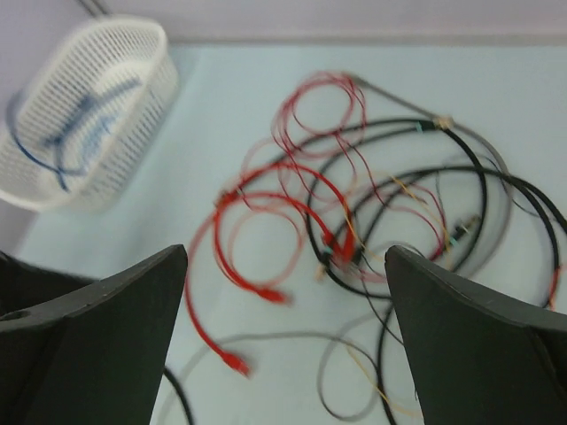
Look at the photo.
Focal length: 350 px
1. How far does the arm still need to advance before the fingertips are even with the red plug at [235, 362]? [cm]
Roughly 3.7cm ahead of the tips.
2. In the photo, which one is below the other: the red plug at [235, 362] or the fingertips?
The red plug at [235, 362] appears below the fingertips in the photo.
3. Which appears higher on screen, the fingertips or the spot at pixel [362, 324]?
In the photo, the fingertips appear higher than the spot at pixel [362, 324].
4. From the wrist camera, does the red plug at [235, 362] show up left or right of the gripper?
Hmm, left.
